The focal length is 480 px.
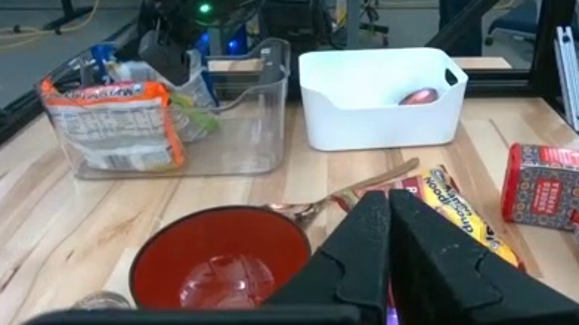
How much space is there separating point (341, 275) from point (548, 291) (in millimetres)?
27

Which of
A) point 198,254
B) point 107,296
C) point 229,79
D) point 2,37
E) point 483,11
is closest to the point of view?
point 198,254

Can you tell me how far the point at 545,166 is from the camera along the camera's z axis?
0.395m

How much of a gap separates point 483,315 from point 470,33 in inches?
28.29

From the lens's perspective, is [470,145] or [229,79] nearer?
[470,145]

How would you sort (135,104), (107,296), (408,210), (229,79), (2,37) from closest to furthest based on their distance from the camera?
(408,210) < (107,296) < (135,104) < (229,79) < (2,37)

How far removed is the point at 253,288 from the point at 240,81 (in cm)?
45.9

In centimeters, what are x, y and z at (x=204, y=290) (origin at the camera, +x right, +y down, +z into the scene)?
(-5.7, 8.7, 34.4)

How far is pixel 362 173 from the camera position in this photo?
527mm

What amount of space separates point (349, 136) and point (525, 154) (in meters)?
0.204

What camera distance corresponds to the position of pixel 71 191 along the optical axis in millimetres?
533

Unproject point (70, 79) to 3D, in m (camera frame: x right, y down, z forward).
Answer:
(-0.253, -0.099, 0.584)

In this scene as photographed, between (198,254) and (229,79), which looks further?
(229,79)

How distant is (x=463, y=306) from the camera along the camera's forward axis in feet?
0.191

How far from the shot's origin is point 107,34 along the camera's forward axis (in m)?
4.186

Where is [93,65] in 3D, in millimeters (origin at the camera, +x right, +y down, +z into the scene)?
(-228, -115, 585)

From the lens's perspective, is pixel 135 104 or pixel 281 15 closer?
pixel 135 104

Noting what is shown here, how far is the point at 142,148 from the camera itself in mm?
521

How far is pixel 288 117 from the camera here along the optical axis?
66.1 cm

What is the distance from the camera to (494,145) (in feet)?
1.841

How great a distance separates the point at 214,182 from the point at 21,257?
0.182 meters

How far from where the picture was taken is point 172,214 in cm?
48.3

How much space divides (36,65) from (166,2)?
11.694ft
